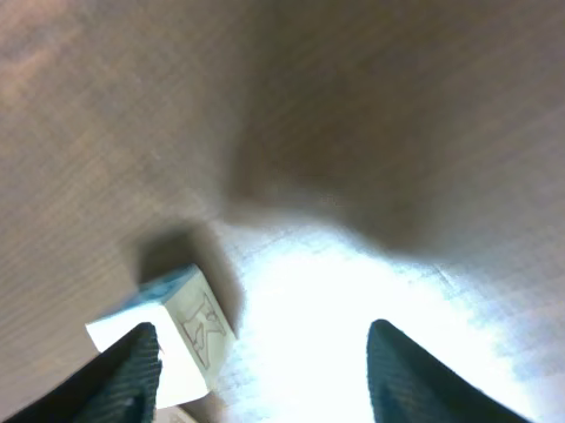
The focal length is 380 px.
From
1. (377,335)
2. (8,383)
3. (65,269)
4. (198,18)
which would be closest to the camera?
(377,335)

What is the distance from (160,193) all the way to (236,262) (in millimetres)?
35

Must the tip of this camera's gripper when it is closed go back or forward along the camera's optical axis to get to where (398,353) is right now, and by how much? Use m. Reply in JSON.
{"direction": "back", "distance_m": 0.017}

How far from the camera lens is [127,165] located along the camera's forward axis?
0.426ft

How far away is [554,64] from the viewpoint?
0.324 ft

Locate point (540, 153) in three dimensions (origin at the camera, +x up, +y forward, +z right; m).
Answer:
(0.015, 0.104, 0.068)

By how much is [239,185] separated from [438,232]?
6.2cm

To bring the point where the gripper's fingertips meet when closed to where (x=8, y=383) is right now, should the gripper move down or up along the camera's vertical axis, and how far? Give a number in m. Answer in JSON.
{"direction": "down", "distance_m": 0.047}

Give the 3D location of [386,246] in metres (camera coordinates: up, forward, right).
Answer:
(-0.011, 0.119, 0.031)

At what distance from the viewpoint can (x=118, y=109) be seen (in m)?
0.125

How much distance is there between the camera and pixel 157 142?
0.125m

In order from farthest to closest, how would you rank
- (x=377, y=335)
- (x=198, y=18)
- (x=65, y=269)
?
(x=65, y=269)
(x=198, y=18)
(x=377, y=335)

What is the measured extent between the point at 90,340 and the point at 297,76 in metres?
0.132

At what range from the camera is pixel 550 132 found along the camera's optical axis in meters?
0.103

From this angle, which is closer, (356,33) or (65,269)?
(356,33)

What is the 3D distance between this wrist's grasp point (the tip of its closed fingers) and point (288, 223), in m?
0.042

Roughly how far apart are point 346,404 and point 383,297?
0.043 metres

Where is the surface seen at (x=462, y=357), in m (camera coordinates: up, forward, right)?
(-0.046, 0.122, 0.056)

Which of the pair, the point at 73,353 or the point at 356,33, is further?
the point at 73,353

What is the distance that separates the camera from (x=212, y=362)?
4.66 inches

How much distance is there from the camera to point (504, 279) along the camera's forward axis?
114 millimetres

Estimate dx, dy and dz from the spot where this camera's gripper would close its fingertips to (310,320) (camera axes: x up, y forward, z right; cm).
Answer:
(-0.2, 3.5, 1.6)

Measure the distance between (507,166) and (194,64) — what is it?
95 mm

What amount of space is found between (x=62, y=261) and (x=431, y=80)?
0.144 meters

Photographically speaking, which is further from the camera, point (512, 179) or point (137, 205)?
point (137, 205)

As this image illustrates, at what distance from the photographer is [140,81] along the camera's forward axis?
0.398 feet

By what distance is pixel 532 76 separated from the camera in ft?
0.329
